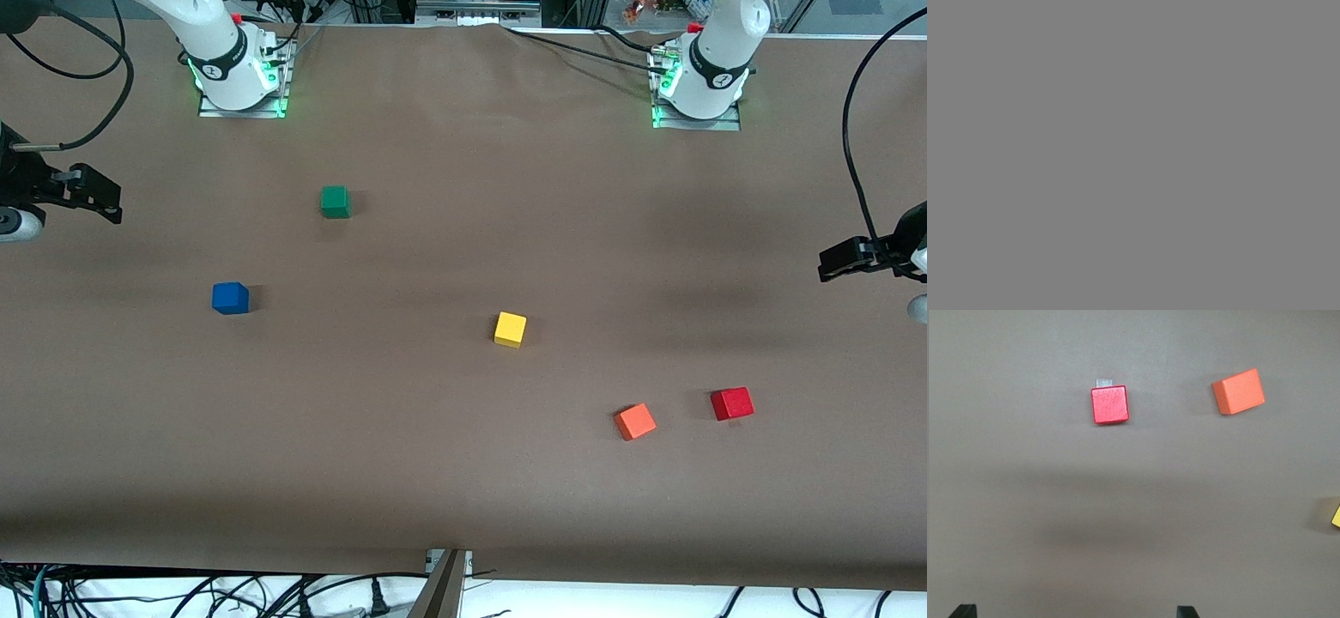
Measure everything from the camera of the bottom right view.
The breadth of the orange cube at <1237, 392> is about 6.4 centimetres.
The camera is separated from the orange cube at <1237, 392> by 46.7 centimetres.
